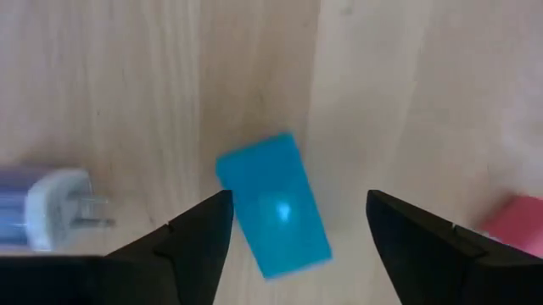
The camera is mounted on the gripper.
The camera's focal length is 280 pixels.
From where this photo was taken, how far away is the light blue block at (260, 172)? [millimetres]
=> 113 millimetres
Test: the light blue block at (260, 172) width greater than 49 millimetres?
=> No
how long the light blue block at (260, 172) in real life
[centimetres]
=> 5.9 centimetres
